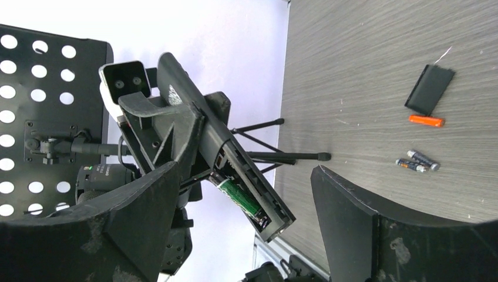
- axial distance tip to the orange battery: 15 centimeters.
